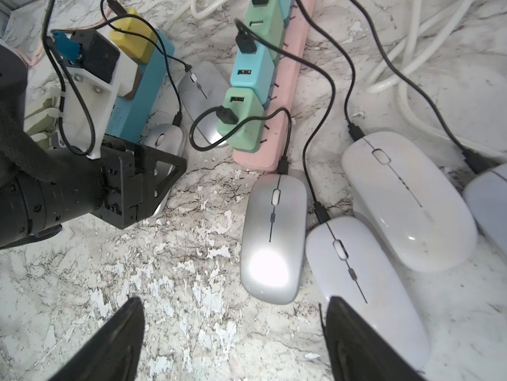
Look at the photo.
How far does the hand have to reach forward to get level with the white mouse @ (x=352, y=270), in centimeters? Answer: Approx. 7.4 centimeters
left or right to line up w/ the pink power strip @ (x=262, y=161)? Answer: Right
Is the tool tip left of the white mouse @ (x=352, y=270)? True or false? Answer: True
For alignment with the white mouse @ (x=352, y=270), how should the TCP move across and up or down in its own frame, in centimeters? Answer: 9.6 centimeters to the right / 5.7 centimeters down
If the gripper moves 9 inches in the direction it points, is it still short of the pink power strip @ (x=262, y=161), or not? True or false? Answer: False
